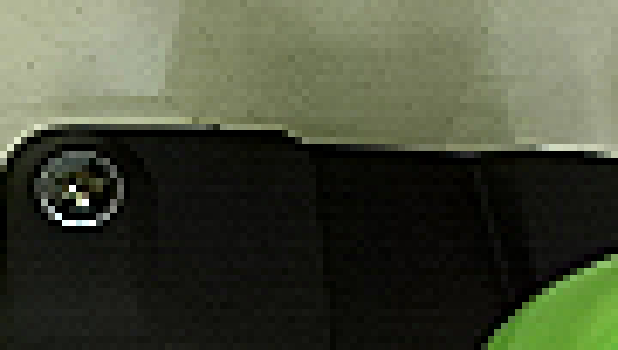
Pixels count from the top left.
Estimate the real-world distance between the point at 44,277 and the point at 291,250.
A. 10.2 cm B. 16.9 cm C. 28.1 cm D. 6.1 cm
B
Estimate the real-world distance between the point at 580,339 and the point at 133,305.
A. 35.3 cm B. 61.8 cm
A
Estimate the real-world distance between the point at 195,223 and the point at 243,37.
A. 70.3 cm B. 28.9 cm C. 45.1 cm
C
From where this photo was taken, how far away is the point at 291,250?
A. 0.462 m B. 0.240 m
A
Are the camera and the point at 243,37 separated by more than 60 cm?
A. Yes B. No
A
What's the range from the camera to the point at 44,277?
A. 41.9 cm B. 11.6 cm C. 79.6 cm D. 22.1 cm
A
